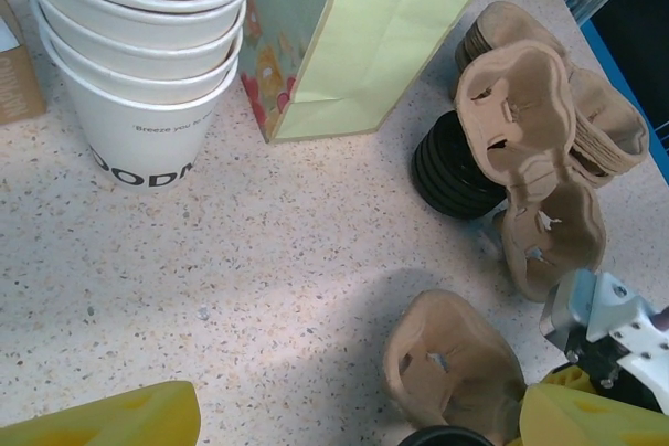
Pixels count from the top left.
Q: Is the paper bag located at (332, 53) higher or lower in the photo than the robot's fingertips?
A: higher
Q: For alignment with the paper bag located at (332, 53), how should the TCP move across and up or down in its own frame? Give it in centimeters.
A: left by 1.9 and up by 5.8
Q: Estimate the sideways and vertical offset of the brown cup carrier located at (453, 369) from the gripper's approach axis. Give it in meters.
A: right by 0.070 and down by 0.155
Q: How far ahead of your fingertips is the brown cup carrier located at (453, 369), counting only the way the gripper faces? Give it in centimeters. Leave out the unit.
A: 17.8
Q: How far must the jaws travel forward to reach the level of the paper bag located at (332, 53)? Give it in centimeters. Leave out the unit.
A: 23.4
